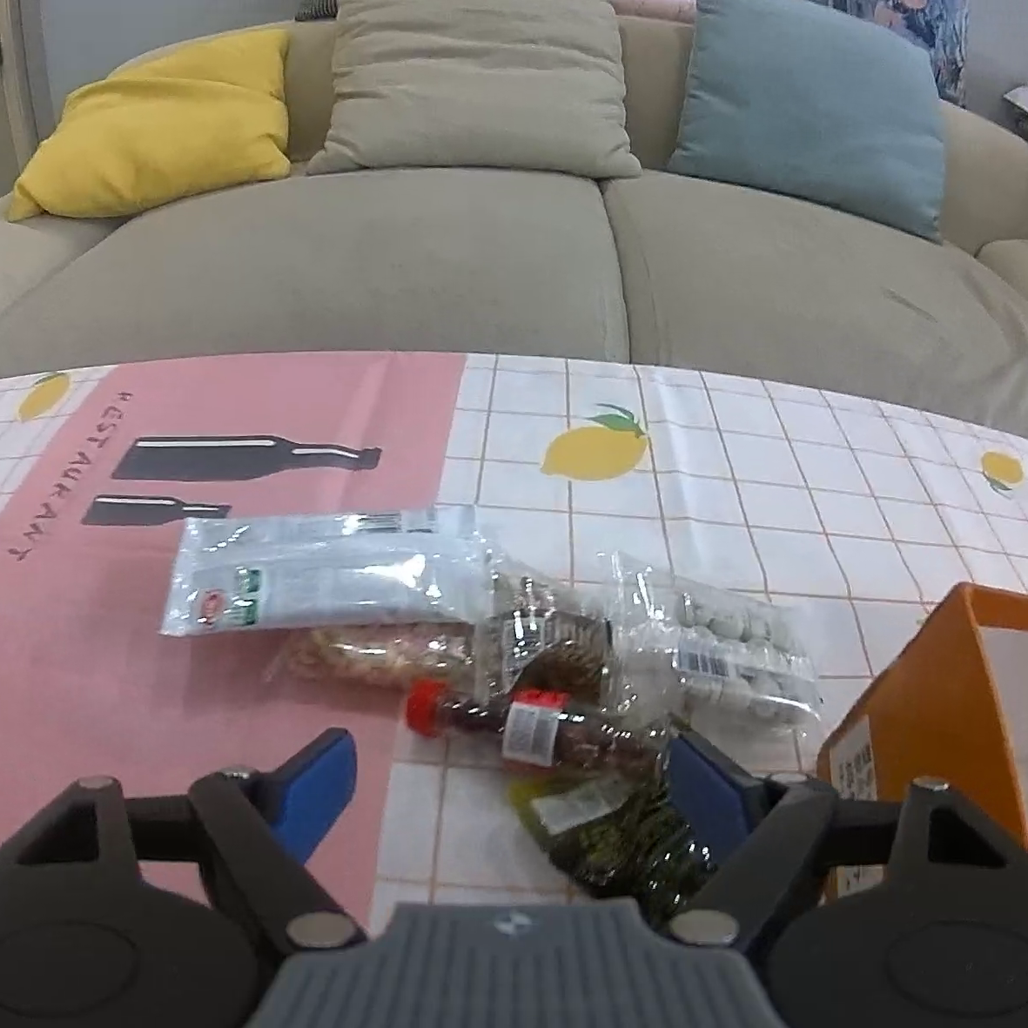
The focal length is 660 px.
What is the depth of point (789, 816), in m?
0.079
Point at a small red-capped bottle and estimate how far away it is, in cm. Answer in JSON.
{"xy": [525, 722], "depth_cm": 22.3}
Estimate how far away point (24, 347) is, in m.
0.472
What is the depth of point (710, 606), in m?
0.262
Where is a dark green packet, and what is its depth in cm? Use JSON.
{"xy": [610, 825], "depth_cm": 21.4}
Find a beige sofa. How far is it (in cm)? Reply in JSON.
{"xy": [525, 242], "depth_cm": 56.9}
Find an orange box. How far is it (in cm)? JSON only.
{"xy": [918, 689], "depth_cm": 17.5}
